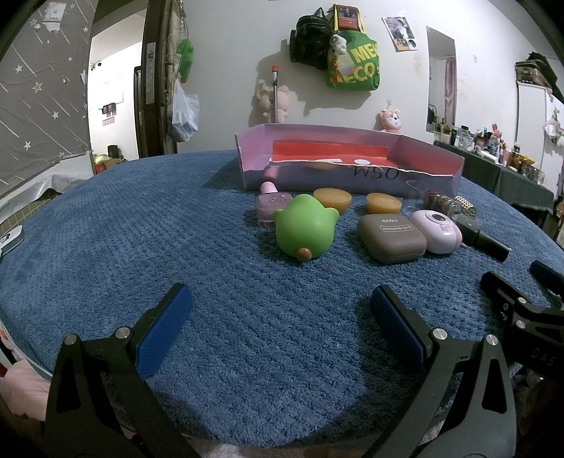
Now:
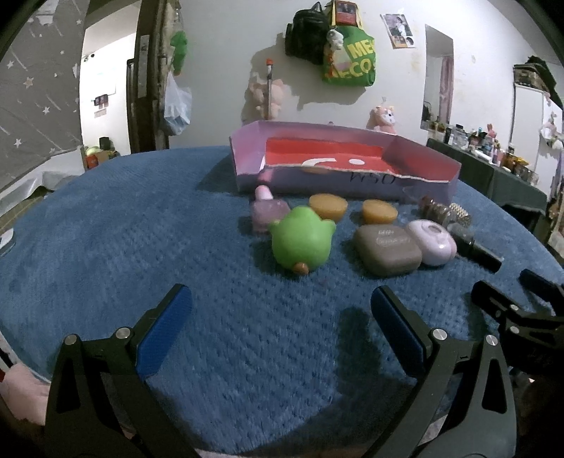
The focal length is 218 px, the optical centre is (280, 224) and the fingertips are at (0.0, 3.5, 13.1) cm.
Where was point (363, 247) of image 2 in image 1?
[367, 235]
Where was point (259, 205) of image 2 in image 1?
[264, 197]
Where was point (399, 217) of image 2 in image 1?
[403, 210]
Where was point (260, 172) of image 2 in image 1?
[265, 168]
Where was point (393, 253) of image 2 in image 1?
[397, 240]
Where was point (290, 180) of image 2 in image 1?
[295, 177]
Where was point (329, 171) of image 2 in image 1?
[332, 166]
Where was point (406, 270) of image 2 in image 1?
[411, 257]
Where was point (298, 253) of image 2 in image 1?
[301, 238]
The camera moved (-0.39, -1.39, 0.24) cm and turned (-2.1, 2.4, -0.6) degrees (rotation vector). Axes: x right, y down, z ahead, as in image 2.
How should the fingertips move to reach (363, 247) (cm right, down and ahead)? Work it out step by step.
Match in image 1: (367, 235)
Lens distortion: small
Without the rotation = (367, 235) rotated by (2.1, -2.4, 0.6) degrees = (356, 228)
Disparity in y = 228 - 247 = -19 px
Pixels from centre = 228 - 224 = 4 px
Depth = (focal length × move down - pixels from centre × move ahead) / disparity = (218 × (-1.39) - 4 × 0.24) / (-19) = (-303.02 - 0.96) / (-19) = -303.98 / (-19) = 16.0 cm
Right of the camera ≈ 6.4 cm
Down from the camera ≈ 1.7 cm
Offset = (right, down, depth) - fingertips = (6.4, 1.7, 16.0) - (0.0, 3.5, 13.1) = (6.4, -1.8, 2.9) cm
Would closing now pinch that exact spot? no
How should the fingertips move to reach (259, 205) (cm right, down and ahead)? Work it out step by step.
Match in image 1: (264, 197)
Lens distortion: small
Without the rotation = (264, 197) rotated by (2.1, -2.4, 0.6) degrees = (255, 189)
Disparity in y = 189 - 205 = -16 px
Pixels from centre = 189 - 224 = -35 px
Depth = (focal length × move down - pixels from centre × move ahead) / disparity = (218 × (-1.39) - (-35) × 0.24) / (-16) = (-303.02 - (-8.4)) / (-16) = -294.62 / (-16) = 18.4 cm
Right of the camera = (x - centre x) × depth / focal length = (259 - 280) × 18.4 / 218 = -1.8 cm
Down from the camera = (y - centre y) × depth / focal length = (205 - 224) × 18.4 / 218 = -1.6 cm
Offset = (right, down, depth) - fingertips = (-1.8, -1.6, 18.4) - (0.0, 3.5, 13.1) = (-1.8, -5.1, 5.3) cm
Would closing now pinch that exact spot? no
